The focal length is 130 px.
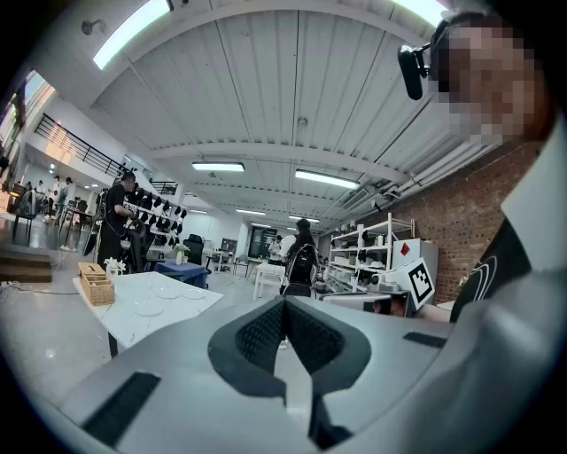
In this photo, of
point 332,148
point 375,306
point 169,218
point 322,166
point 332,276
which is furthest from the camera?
point 332,276

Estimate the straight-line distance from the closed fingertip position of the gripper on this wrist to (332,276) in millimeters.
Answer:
4087

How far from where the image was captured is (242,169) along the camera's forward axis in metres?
2.382

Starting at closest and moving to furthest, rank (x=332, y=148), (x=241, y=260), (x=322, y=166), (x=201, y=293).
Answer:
1. (x=201, y=293)
2. (x=332, y=148)
3. (x=322, y=166)
4. (x=241, y=260)

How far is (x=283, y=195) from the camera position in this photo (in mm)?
4009

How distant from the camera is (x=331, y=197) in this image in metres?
3.745

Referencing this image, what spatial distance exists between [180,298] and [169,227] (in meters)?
3.461

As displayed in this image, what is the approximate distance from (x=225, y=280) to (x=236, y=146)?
11.012 ft

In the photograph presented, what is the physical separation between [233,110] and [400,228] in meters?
3.441

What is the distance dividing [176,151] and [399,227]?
4729mm

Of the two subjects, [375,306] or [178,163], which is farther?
[178,163]

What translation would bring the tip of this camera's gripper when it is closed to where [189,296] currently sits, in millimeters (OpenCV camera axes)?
(-578, 359, 564)

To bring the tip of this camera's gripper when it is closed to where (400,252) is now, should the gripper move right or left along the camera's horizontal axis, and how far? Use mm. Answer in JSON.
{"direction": "right", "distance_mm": 1781}

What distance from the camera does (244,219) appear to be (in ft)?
16.205

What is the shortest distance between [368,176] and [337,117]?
1.542m

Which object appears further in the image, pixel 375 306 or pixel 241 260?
pixel 241 260

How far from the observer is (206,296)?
757 mm

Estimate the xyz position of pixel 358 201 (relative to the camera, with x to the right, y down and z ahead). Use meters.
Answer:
(1.886, -0.689, 3.004)

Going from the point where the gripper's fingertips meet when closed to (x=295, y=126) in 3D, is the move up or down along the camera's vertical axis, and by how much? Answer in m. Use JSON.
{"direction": "up", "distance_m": 1.560}

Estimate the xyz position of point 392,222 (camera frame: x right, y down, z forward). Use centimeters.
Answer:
(185.6, -12.6, 188.1)

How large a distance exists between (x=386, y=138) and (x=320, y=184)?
6.120 ft

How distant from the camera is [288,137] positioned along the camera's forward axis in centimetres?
191.6

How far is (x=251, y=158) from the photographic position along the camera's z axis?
2.553 meters

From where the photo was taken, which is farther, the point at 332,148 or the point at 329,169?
the point at 329,169

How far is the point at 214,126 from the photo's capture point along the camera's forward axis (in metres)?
1.742

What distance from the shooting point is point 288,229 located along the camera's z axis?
4952mm

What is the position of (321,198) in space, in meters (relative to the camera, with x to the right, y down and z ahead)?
(1.195, -0.960, 3.931)
